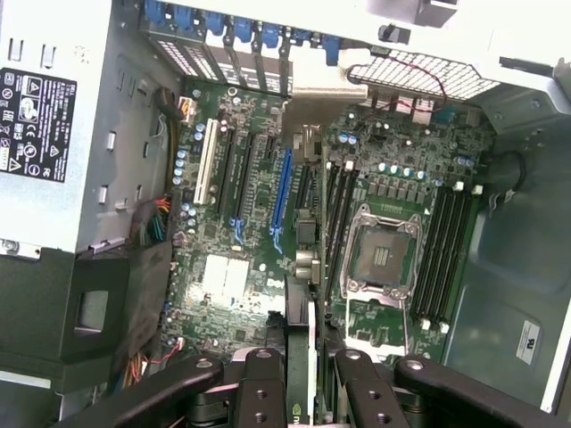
The camera's distance to the motherboard at (214, 234) is greater than its distance to point (194, 386) by 27.9 cm.
The 3D distance between the motherboard at (214, 234) and point (507, 37) comes to 37.7 cm.
The gpu at (299, 335) sits 12.8 cm from the camera.
Seen from the camera, point (268, 293) lies at a depth of 37.5 cm.
Point (248, 255) and point (161, 48) differ in depth, and the closer of them is point (161, 48).
Comparing point (507, 37) and point (529, 99), the smaller distance from the camera belongs to point (529, 99).
Point (422, 261) appears at a camera distance of 37.1 cm.
The direct distance between the gpu at (299, 335) and point (529, 99) works out to 24.7 cm.
